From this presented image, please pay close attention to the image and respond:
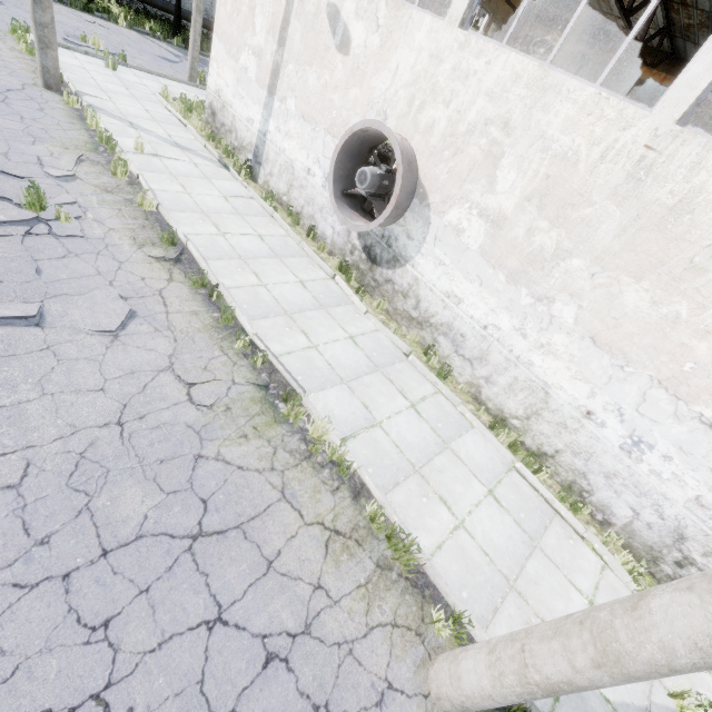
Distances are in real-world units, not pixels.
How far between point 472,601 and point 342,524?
197cm

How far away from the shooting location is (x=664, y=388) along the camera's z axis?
5.52 metres

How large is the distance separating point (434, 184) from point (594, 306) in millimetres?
3922

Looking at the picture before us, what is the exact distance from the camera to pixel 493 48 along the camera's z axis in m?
6.15

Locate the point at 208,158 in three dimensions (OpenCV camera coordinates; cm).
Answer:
(-482, -646, 1164)

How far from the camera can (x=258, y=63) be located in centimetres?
1044

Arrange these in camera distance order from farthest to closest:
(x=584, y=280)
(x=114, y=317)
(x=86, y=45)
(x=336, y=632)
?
(x=86, y=45) > (x=584, y=280) > (x=114, y=317) > (x=336, y=632)

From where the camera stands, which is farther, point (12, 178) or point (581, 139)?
point (12, 178)

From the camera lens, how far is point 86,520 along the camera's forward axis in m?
3.67

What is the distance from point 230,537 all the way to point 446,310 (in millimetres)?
5981

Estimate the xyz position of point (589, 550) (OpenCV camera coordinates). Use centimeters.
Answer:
(399, 332, 609)

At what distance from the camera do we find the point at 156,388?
5039 millimetres

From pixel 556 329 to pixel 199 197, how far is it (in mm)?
9210

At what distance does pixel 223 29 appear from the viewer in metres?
11.2

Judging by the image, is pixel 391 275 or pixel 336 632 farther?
pixel 391 275

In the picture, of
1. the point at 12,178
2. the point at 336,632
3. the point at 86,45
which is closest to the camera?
the point at 336,632

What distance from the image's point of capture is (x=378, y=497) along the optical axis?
5.09m

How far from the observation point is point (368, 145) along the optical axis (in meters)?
8.41

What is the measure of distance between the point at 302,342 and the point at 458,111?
17.5ft

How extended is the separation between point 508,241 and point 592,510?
5.25 m

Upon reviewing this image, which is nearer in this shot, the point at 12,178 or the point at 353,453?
the point at 353,453

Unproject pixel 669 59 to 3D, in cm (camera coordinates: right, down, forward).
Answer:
(1480, -1401, 1683)

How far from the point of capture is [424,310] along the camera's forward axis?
27.2ft
